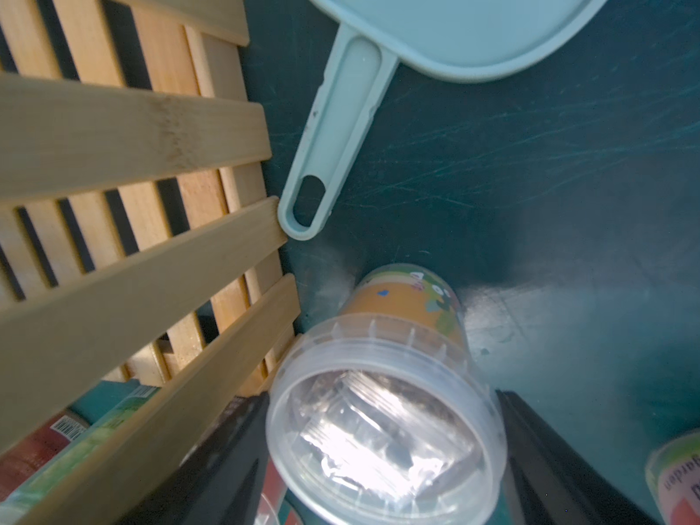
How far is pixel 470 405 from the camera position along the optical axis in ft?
0.231

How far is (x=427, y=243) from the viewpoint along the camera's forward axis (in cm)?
12.6

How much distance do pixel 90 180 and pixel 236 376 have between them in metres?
0.073

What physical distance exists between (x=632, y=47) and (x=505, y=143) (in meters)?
0.045

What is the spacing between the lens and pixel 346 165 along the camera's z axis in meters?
0.118

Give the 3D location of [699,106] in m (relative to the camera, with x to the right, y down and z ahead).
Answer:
(0.115, -0.047, 0.083)

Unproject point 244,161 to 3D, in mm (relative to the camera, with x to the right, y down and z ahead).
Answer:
(-40, -37, 117)

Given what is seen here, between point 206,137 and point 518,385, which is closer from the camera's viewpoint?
point 206,137

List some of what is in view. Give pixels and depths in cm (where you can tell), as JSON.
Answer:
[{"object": "mint dustpan", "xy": [343, 113], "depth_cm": 11.2}, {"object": "seed container", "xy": [383, 435]}]

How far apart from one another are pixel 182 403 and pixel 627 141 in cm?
16.5

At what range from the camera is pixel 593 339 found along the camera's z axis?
0.120m

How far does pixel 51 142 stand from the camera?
0.062 metres

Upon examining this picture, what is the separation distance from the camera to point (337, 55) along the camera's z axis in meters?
0.103

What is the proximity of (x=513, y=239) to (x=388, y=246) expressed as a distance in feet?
0.172

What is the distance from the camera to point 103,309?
0.234 feet

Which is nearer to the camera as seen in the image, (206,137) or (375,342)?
(375,342)

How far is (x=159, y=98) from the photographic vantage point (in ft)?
0.270

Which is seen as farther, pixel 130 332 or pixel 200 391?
pixel 200 391
